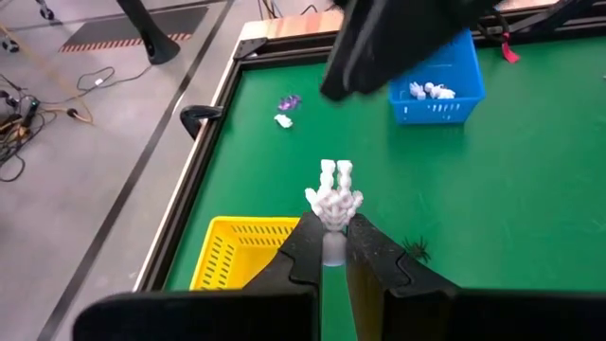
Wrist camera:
farther from camera (point column 503, row 166 vs point column 166, row 51) ... point column 166, row 51
point column 105, row 108 compared to point column 26, row 290, nearer ... point column 26, row 290
point column 226, row 265 depth (from camera) ... 0.36 m
measured depth of point column 133, row 85 ... 2.27 m
viewer distance to point column 278, row 39 ... 0.60 m
